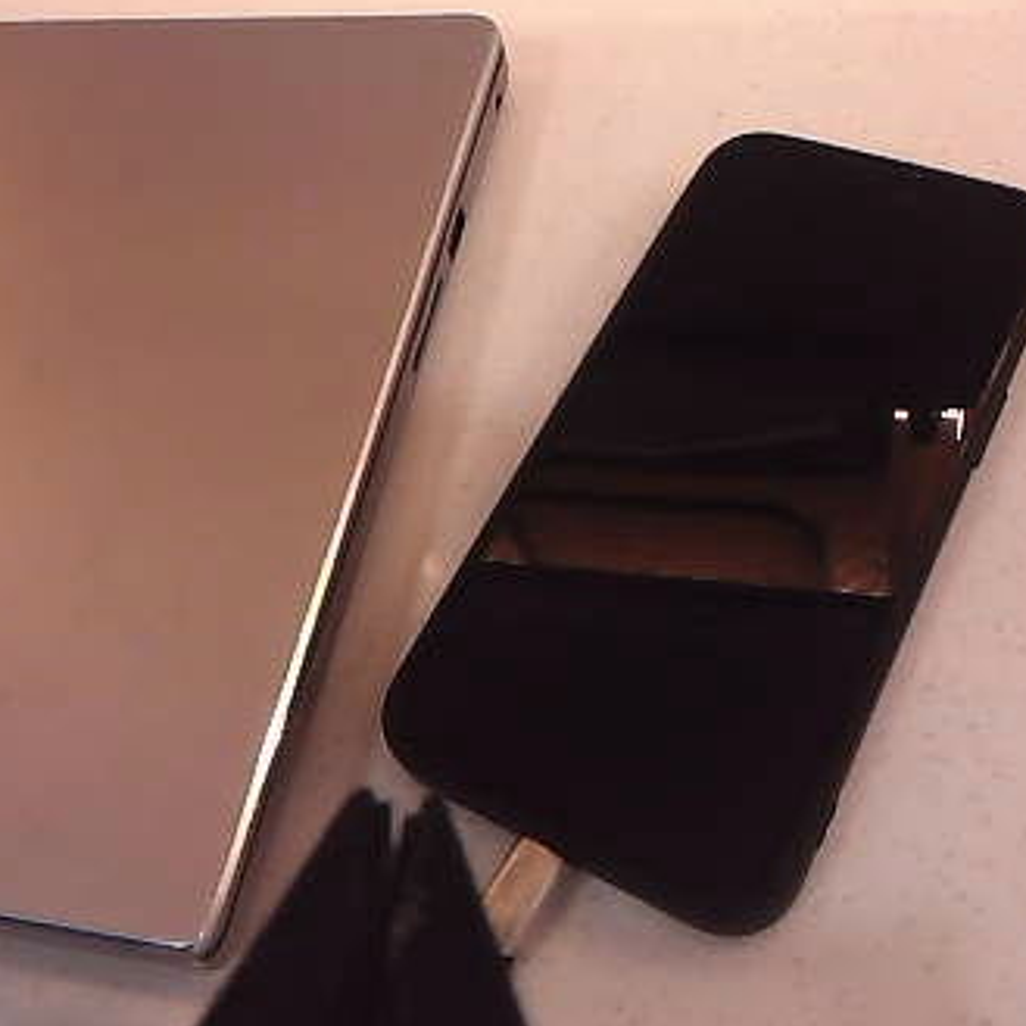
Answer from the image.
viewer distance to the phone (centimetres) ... 25.0
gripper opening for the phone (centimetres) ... 7.9
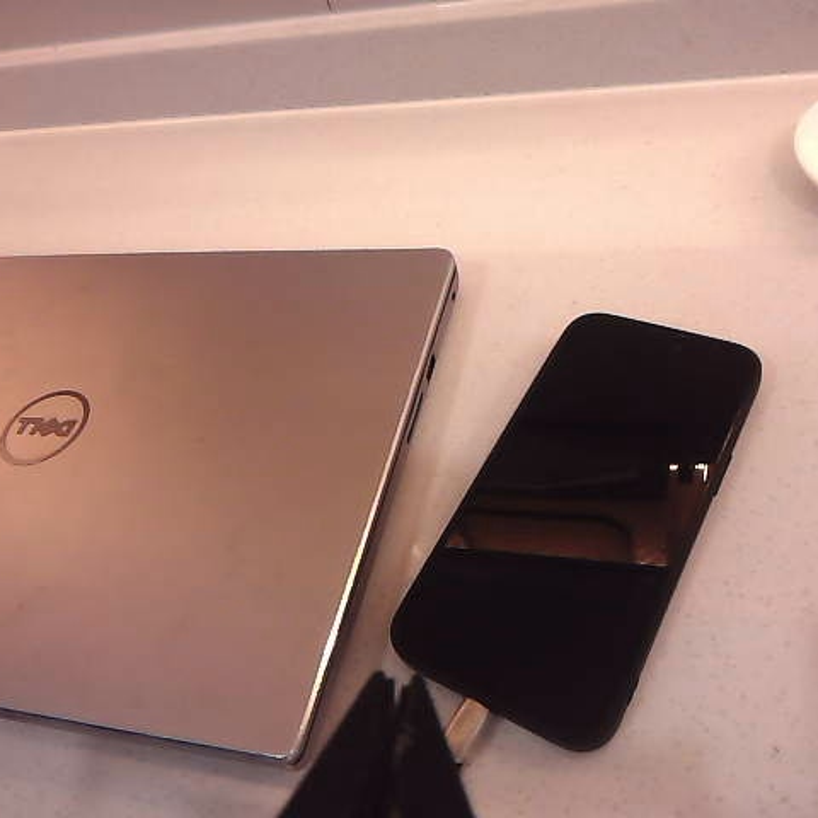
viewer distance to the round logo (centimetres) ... 33.6
